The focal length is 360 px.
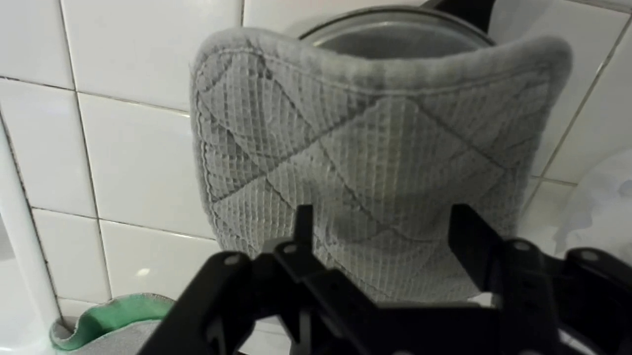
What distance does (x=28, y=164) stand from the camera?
0.282 metres

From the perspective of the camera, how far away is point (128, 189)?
28.7 centimetres

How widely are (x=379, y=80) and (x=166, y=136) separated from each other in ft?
0.649

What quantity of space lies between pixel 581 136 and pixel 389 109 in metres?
0.195

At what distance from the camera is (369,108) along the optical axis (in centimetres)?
11.7

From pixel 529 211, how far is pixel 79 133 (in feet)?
1.106

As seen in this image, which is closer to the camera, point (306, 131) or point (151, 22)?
point (306, 131)

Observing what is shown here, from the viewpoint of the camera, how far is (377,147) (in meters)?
0.127

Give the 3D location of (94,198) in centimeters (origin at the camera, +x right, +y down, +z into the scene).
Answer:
(-18.3, 1.5, 29.5)

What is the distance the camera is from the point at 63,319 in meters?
0.379

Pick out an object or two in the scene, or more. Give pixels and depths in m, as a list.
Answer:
- green-edged cloth (123, 321): 0.362 m

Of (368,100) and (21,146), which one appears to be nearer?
(368,100)

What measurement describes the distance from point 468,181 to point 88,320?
388mm

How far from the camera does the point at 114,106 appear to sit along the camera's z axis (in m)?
0.252

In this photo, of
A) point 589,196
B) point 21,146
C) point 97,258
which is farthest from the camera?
point 97,258

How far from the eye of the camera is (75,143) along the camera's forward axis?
0.269 metres

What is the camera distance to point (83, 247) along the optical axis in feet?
1.064

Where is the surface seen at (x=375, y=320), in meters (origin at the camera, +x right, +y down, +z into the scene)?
(0.012, 0.031, 0.080)
